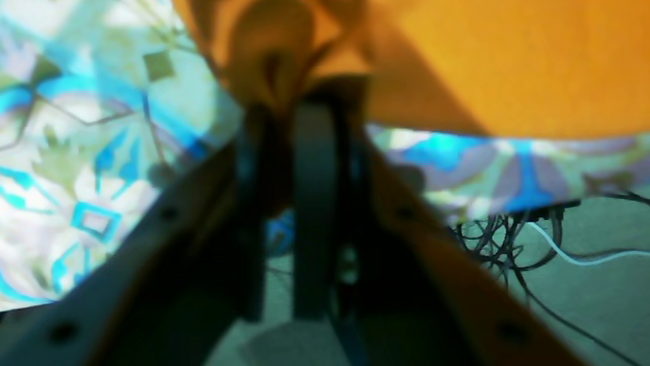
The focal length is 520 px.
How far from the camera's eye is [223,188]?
97mm

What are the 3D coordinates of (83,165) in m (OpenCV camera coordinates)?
(-0.069, -0.005, 0.144)

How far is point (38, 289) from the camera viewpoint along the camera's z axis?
16.2 centimetres

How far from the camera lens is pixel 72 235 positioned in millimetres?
154

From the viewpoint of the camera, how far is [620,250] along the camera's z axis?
0.995 m

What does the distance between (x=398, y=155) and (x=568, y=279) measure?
1.015 meters

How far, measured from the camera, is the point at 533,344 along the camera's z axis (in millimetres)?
64

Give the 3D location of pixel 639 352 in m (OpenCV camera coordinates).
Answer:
(0.644, 0.348, 1.096)

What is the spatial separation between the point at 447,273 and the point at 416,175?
66 millimetres

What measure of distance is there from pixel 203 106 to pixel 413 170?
58mm

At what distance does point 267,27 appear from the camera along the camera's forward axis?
10.9 cm

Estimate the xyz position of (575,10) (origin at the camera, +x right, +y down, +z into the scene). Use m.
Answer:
(0.052, -0.036, 0.109)

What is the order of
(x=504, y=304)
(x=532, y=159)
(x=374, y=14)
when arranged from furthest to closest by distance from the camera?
(x=532, y=159) → (x=374, y=14) → (x=504, y=304)

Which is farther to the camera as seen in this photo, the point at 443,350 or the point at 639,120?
the point at 639,120

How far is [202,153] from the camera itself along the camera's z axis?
0.140 metres

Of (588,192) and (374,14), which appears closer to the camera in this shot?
(374,14)

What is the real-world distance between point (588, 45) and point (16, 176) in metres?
0.154

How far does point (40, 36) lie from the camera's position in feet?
0.424

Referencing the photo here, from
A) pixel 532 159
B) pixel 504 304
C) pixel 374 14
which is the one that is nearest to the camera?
pixel 504 304

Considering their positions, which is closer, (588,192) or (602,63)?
(602,63)

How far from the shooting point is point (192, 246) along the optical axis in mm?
82

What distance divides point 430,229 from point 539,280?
3.421ft
